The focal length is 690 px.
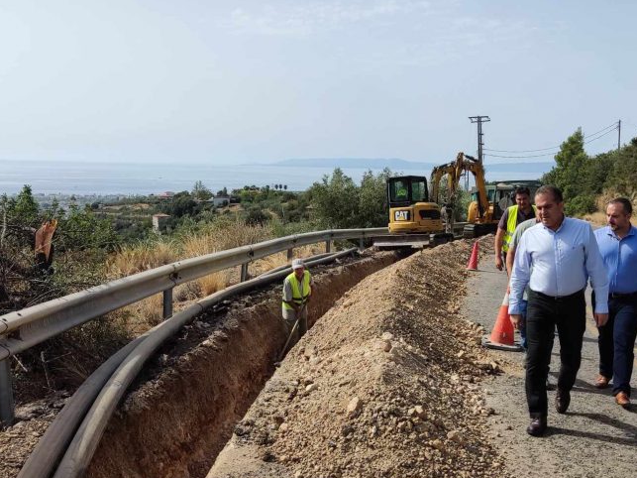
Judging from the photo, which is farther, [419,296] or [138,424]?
[419,296]

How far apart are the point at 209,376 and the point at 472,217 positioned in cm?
2091

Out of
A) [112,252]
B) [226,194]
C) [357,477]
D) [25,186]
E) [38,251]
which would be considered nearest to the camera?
[357,477]

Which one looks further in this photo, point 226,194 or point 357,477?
point 226,194

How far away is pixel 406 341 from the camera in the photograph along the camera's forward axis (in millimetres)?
7017

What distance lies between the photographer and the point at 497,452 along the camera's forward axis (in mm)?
4868

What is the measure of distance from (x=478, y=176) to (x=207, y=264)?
18.6 m

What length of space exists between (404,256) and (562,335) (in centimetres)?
1701

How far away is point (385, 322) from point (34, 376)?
3509 mm

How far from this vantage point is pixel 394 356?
239 inches

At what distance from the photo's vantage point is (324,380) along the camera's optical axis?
5875 millimetres

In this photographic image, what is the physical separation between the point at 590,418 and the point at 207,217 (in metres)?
18.0

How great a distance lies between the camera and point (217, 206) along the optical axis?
35.9 m

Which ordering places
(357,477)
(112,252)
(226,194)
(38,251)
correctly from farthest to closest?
1. (226,194)
2. (112,252)
3. (38,251)
4. (357,477)

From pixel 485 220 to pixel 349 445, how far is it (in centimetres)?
2290

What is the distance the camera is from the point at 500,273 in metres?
15.6

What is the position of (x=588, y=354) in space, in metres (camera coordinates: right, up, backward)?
(3.15, -1.34, -7.78)

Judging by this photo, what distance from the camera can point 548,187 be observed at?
200 inches

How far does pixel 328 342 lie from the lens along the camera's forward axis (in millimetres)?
7748

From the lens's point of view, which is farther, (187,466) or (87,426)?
(187,466)

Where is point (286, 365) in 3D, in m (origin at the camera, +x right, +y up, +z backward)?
(-0.33, -1.31, -7.17)

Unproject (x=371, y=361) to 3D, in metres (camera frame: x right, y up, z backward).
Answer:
(0.45, -1.05, -5.85)

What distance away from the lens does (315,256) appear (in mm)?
16391
